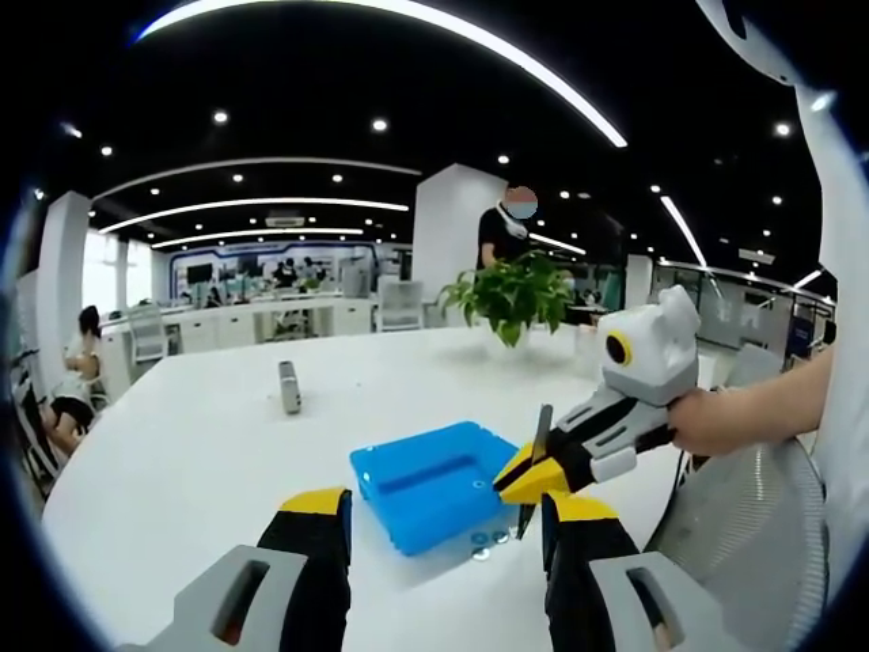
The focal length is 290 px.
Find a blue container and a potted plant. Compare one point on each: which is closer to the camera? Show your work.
Blue container: at (427, 482), depth ≈ 31.3 cm
Potted plant: at (520, 292), depth ≈ 72.8 cm
Comparison: 31.3 < 72.8
Closer to the camera: blue container
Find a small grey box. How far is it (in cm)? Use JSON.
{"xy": [291, 397], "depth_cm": 43.9}
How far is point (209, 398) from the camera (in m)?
0.451
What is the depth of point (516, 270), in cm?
76.5
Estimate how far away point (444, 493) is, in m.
0.296
